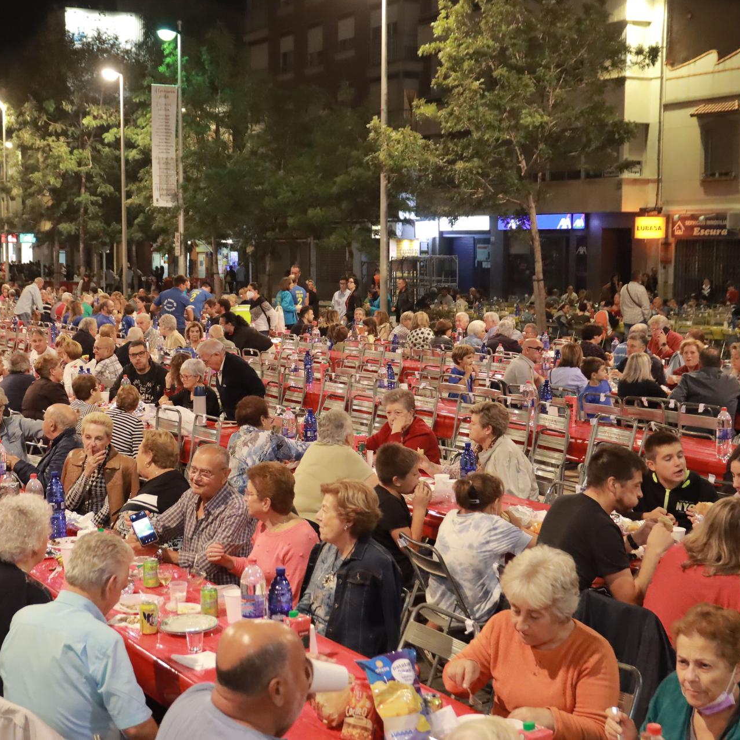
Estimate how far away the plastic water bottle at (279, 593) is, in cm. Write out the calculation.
Opposite edges: (280, 566), (280, 620)
Actual size ~ 24.1 cm
Size in pixels = 620 - 566 = 54 px
Focal length ~ 1100 px
Depth = focal length * actual size / size in pixels = 1100 * 24.1 / 54 = 490.9 cm
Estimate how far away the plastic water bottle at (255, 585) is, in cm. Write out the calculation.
Opposite edges: (252, 560), (254, 618)
Actual size ~ 26.4 cm
Size in pixels = sqrt((254 - 252)**2 + (618 - 560)**2) = 58 px
Depth = focal length * actual size / size in pixels = 1100 * 26.4 / 58 = 500.7 cm
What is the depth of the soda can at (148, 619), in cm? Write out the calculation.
Opposite edges: (149, 600), (149, 634)
Actual size ~ 15.0 cm
Size in pixels = 634 - 600 = 34 px
Depth = focal length * actual size / size in pixels = 1100 * 15.0 / 34 = 485.3 cm
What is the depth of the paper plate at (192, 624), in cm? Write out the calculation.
Opposite edges: (160, 627), (218, 621)
Actual size ~ 25.6 cm
Size in pixels = sqrt((218 - 160)**2 + (627 - 621)**2) = 58 px
Depth = focal length * actual size / size in pixels = 1100 * 25.6 / 58 = 485.5 cm
